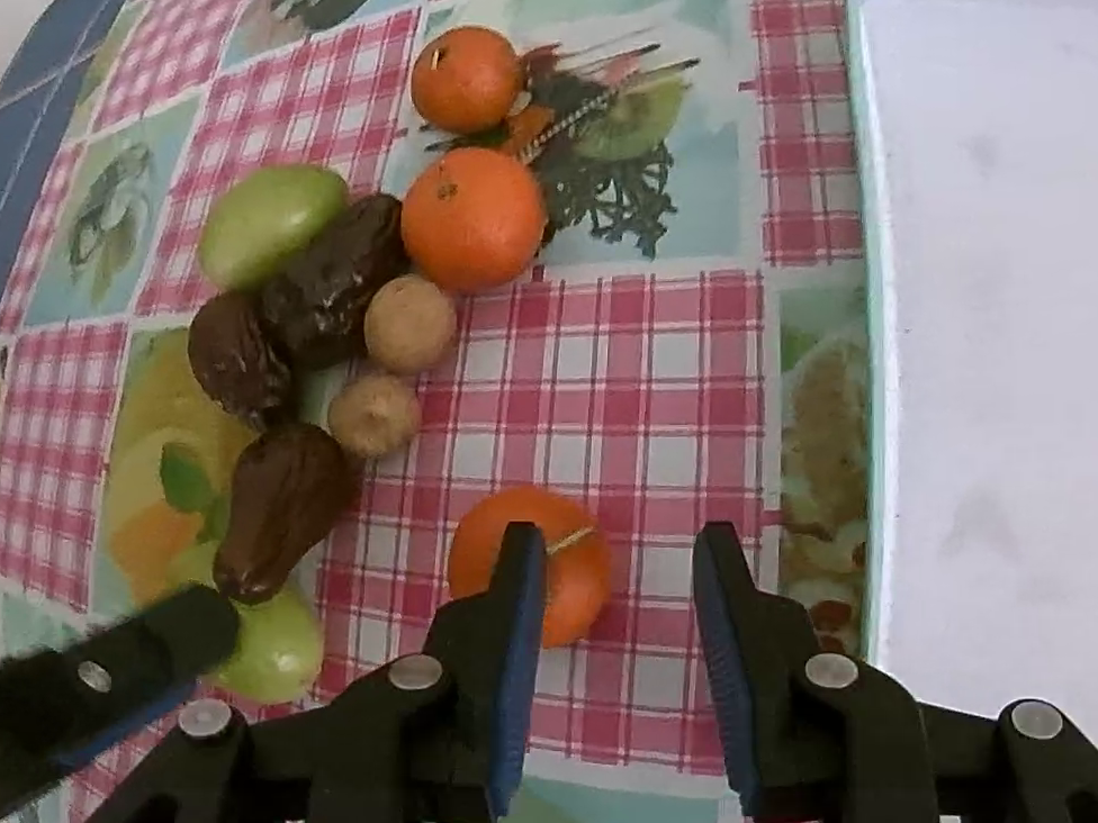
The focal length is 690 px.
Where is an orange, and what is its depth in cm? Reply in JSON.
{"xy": [475, 214], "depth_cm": 16.6}
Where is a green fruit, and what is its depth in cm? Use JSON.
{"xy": [275, 209], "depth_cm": 18.7}
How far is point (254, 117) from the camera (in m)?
0.253
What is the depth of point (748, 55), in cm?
19.4
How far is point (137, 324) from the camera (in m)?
0.235
